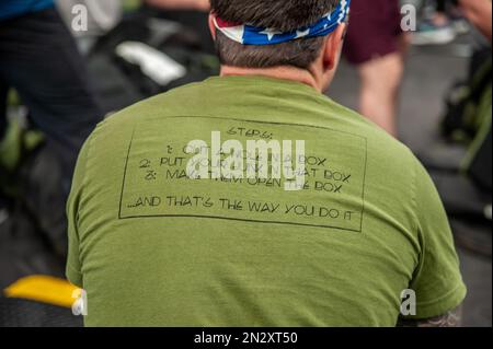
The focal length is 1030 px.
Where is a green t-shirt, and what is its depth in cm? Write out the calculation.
Pixel: (254, 221)
Edge pixels: (70, 201), (451, 237)
Size in pixels = sqrt((451 - 70)^2 + (237 - 201)^2) = 383 px
Physical size: about 53.0 cm
Depth = focal length * physical size / size in pixels = 1030 * 53.0 / 383 = 142.5 cm
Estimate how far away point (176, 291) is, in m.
1.394
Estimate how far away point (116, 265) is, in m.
1.423
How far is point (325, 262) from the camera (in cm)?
139.8
